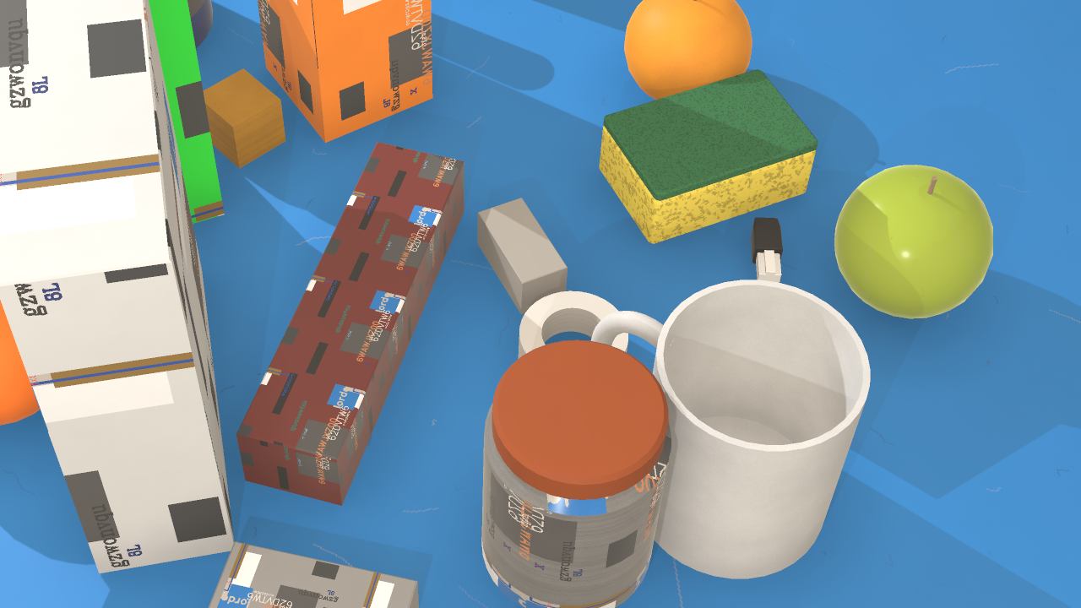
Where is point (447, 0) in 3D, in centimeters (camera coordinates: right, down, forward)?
(-5.7, -18.5, 95.0)

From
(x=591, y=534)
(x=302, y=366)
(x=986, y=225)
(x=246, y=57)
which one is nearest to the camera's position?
(x=591, y=534)

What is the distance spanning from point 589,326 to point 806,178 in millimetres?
157

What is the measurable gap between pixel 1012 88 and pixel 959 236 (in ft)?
0.67

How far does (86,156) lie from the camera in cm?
58.0

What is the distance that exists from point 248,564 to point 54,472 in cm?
12.0

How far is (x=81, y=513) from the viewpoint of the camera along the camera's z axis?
656 mm

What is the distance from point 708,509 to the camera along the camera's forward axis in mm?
669

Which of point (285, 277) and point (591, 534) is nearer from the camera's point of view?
point (591, 534)

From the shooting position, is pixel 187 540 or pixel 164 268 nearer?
pixel 164 268

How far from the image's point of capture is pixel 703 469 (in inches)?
25.59

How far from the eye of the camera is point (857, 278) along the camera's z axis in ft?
2.55

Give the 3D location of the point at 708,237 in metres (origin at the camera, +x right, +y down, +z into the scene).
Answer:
(0.090, -0.035, 0.837)

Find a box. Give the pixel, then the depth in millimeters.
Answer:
(353, 326), 739 millimeters

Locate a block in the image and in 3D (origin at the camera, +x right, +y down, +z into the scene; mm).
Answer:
[243, 117], at (-159, -100, 835)

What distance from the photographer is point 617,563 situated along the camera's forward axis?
0.66m

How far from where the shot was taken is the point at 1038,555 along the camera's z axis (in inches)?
28.40

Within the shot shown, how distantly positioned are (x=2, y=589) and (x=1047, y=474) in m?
0.49

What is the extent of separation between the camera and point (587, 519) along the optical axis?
0.62 metres
